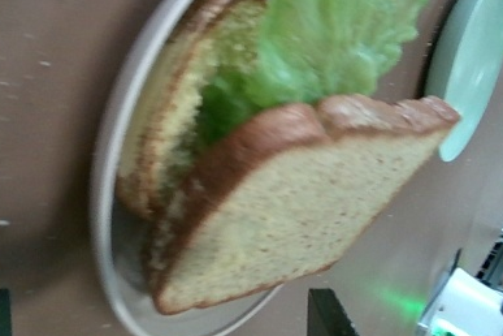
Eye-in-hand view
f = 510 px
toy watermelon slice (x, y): not visible
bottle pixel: no bottle in view
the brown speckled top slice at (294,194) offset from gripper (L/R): 0.05 m right
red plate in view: no
